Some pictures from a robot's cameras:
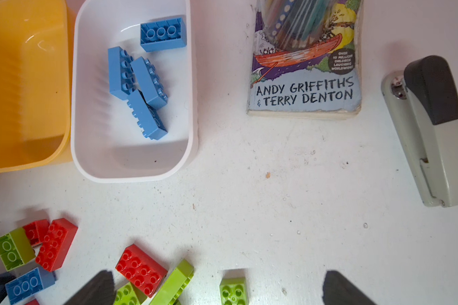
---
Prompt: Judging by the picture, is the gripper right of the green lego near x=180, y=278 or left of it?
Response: right

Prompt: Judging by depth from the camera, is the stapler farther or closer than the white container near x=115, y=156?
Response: closer

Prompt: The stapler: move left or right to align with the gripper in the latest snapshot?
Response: left

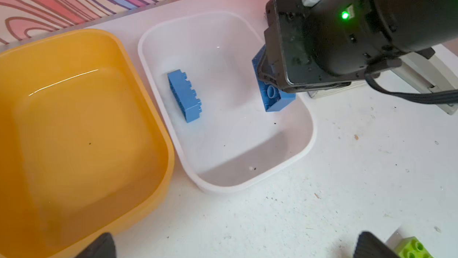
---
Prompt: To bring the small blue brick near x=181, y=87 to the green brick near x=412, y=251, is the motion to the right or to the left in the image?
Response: right

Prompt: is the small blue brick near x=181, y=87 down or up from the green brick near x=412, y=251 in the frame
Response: up

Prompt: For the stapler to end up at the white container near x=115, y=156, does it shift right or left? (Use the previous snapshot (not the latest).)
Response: left

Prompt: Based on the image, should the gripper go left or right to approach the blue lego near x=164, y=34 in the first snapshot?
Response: left

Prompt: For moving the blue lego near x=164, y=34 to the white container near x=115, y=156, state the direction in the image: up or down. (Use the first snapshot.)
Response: down

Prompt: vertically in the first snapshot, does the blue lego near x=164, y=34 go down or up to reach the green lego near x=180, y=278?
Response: down

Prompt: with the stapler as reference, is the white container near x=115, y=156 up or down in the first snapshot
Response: down

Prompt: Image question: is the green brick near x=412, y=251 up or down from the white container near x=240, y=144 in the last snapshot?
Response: down

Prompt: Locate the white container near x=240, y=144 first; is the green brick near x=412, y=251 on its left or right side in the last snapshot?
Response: right

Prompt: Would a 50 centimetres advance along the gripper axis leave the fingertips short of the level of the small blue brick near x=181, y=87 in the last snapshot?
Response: No.

